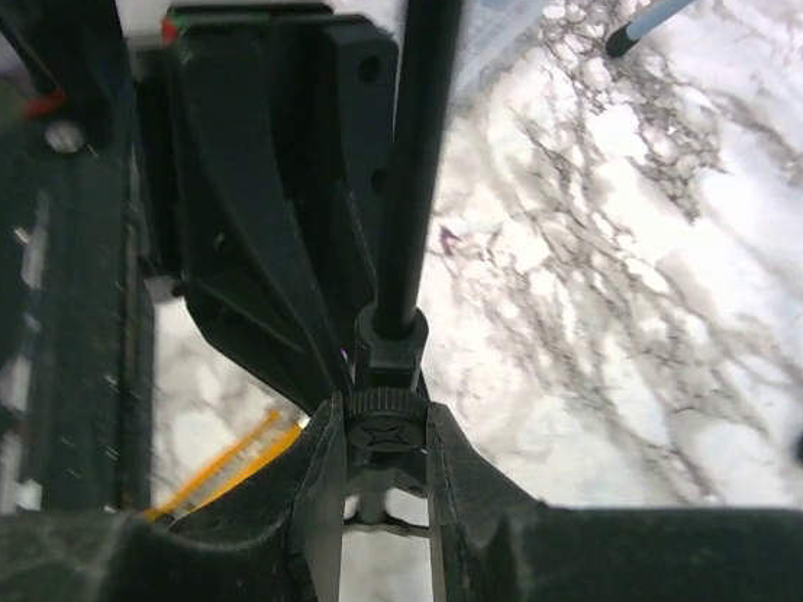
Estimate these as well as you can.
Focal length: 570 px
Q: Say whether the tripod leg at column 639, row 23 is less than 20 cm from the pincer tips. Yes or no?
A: No.
